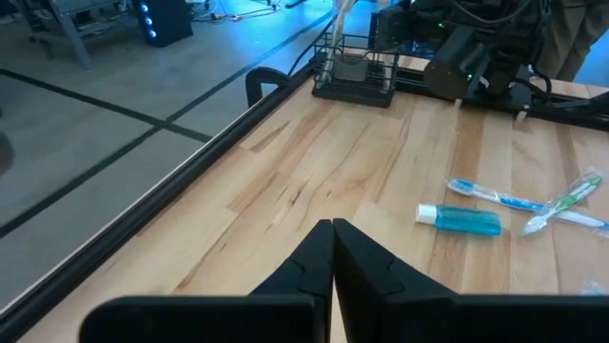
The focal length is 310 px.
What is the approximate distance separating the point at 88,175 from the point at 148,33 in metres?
2.035

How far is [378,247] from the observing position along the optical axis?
0.082 meters

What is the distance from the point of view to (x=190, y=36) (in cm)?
341.3

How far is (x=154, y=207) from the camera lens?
1.274 feet

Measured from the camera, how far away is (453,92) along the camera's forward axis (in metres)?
0.403

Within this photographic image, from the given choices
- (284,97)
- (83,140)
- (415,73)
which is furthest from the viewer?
(83,140)

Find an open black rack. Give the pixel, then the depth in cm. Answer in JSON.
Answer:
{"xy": [355, 70], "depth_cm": 53.5}

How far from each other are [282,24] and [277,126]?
142.06 inches

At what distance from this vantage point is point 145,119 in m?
2.140

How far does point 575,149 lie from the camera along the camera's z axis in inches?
18.75

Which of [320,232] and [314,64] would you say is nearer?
[320,232]

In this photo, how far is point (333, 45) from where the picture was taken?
0.545m

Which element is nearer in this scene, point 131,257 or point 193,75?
point 131,257

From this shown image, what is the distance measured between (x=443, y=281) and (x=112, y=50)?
3.748m

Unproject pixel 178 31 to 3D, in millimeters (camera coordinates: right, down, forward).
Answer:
(-1363, -1514, 3254)

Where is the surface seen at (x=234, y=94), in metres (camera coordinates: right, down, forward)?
(-0.560, -0.618, 2.394)

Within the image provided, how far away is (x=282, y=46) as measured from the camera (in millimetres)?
3174

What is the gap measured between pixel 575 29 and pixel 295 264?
224.1 centimetres
